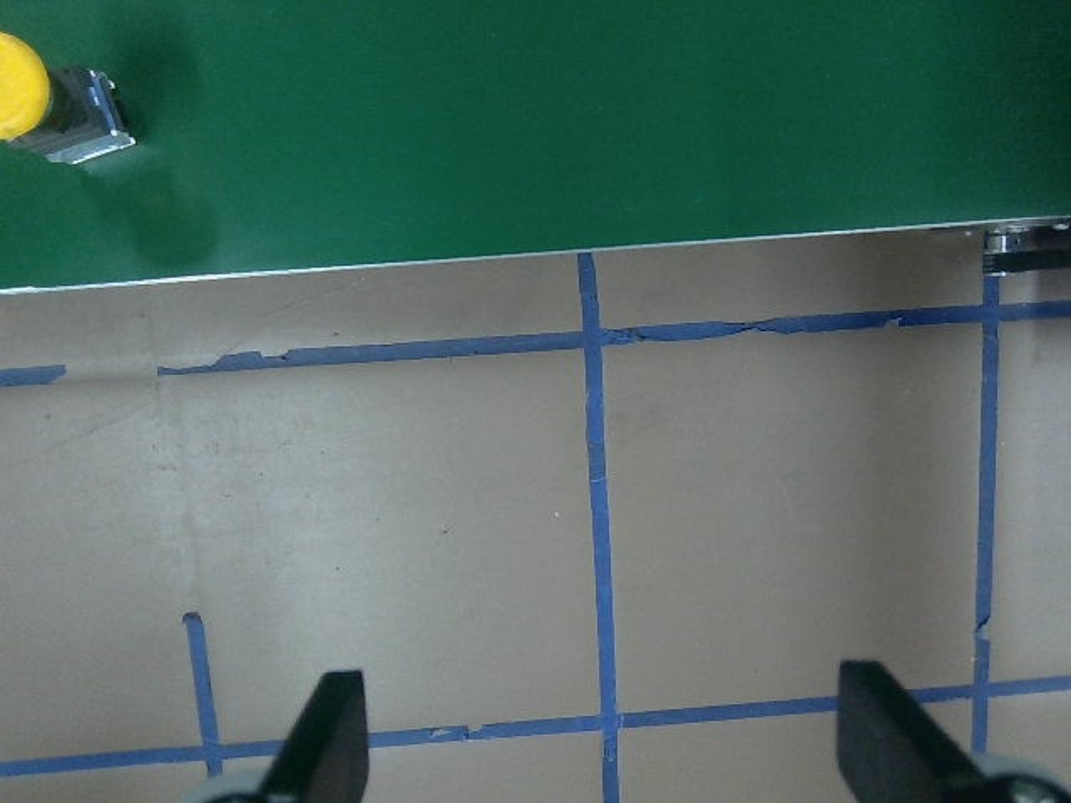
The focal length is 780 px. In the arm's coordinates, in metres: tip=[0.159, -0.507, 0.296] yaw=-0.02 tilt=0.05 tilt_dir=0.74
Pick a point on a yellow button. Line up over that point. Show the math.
Yellow button: at (24, 76)
Spot straight below the gripper: (541, 461)
Error right in the picture ≈ -0.200 m
Error up in the picture ≈ 0.176 m
Picture right, in the arm's axes = (cos(yaw), sin(yaw)) = (cos(-0.02), sin(-0.02)) = (1.000, -0.020)
Picture up, in the arm's axes = (-sin(yaw), cos(yaw)) = (0.020, 1.000)
Move = error right × picture right + error up × picture up = -0.200 × (1.000, -0.020) + 0.176 × (0.020, 1.000) = (-0.196, 0.180) m
New position = tip + move = (0.159, -0.507) + (-0.196, 0.180) = (-0.037, -0.327) m
Length of the move = √((-0.196)² + 0.180²) = 0.266 m
Lined up before the move (within 0.02 m)? 0.266 ≥ 0.02, so no
